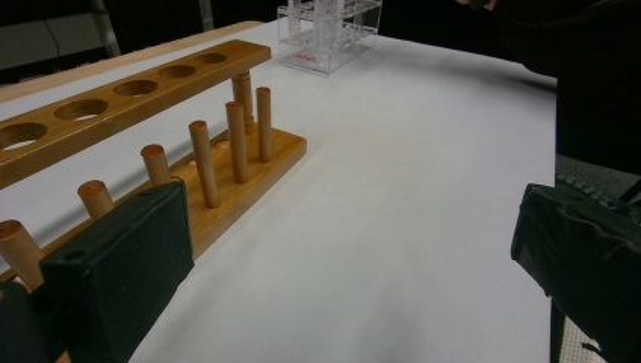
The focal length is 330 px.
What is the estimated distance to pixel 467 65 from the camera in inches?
19.45

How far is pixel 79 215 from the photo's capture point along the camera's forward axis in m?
0.219

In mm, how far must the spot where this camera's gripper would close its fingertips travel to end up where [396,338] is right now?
93

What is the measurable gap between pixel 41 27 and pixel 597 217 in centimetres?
191.0

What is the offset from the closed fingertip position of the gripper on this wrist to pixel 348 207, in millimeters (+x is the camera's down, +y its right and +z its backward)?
(11, 11, -125)

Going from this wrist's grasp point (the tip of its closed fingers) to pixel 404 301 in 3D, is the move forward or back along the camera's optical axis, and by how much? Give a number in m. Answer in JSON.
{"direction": "forward", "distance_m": 0.068}

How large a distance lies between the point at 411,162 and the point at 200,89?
181mm

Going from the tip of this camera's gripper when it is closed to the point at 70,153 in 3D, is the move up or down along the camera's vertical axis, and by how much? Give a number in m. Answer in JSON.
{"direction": "up", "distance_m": 0.020}

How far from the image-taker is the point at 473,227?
0.752 feet

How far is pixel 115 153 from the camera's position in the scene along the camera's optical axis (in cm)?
27.4

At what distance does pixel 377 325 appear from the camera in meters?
0.170

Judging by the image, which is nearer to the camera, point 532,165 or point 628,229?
point 628,229

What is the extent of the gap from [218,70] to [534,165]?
277 millimetres

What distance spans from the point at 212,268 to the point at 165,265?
12.5 cm

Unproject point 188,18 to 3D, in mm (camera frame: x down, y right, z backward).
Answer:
(-1190, -965, -2380)

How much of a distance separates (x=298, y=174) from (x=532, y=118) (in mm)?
283

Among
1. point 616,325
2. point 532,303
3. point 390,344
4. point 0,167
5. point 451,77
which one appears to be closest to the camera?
point 616,325

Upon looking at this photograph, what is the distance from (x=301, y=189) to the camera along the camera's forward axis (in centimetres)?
25.2

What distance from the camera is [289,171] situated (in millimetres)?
269

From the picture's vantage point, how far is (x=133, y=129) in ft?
1.007

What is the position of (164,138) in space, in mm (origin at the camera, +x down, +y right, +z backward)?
(-40, -142, -298)

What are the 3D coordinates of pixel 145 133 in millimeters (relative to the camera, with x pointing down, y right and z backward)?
(-45, -161, -302)

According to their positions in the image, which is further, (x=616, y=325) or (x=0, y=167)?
(x=0, y=167)

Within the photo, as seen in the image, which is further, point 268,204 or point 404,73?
point 404,73

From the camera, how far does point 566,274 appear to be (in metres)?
0.071

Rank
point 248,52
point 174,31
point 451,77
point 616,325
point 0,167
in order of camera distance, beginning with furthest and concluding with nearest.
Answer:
point 174,31 → point 451,77 → point 248,52 → point 0,167 → point 616,325

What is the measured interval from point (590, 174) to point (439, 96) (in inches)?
48.44
